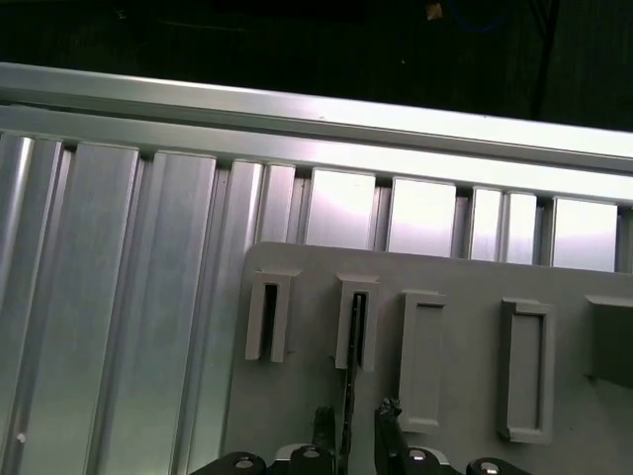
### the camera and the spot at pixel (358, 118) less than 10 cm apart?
No

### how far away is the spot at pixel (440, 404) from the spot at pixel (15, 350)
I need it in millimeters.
That's roughly 198 mm.

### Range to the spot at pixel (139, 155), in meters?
Estimated at 0.189 m.

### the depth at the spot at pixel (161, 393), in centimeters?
About 18.0 cm from the camera.

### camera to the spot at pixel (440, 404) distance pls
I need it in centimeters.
That's 17.6 cm.

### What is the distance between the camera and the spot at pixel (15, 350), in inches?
The spot at pixel (15, 350) sits about 7.1 in away.

